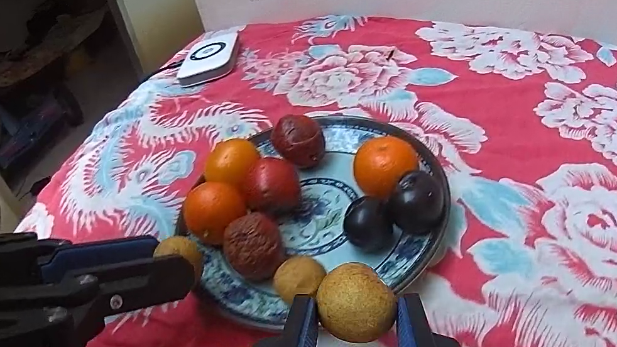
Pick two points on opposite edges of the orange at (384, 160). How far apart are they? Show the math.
Physical size ≈ 3.3 cm
Opposite edges: (358, 186), (405, 141)
Size in the image = √((405 − 358)² + (186 − 141)²) = 65 px
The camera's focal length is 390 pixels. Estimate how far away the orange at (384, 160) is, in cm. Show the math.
Depth = focal length × physical size ÷ size in the image = 390 × 3.3 ÷ 65 = 19.8 cm
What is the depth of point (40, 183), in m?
1.206
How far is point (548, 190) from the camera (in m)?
0.205
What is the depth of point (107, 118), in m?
0.333
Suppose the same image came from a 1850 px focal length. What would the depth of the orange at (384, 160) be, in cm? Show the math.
Depth = focal length × physical size ÷ size in the image = 1850 × 3.3 ÷ 65 = 93.9 cm
